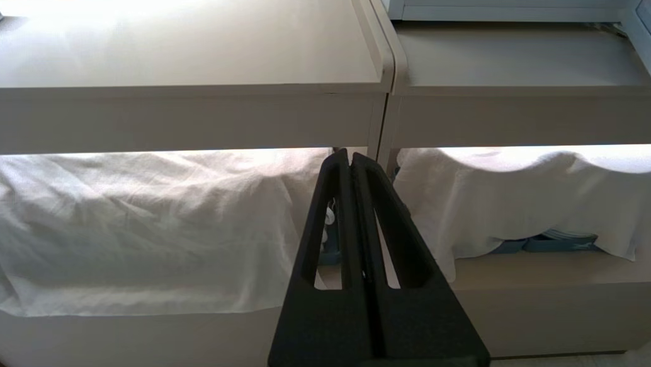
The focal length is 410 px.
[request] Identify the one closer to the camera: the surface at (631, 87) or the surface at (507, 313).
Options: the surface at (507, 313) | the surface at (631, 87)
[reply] the surface at (631, 87)
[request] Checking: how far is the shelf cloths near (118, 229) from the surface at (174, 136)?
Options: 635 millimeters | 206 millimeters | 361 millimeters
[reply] 361 millimeters
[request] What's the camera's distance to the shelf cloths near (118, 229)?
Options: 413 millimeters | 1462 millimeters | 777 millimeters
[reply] 777 millimeters
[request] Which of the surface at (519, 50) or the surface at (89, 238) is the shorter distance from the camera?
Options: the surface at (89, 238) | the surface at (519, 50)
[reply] the surface at (519, 50)
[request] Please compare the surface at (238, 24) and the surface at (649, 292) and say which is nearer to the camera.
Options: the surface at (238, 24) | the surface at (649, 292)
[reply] the surface at (238, 24)
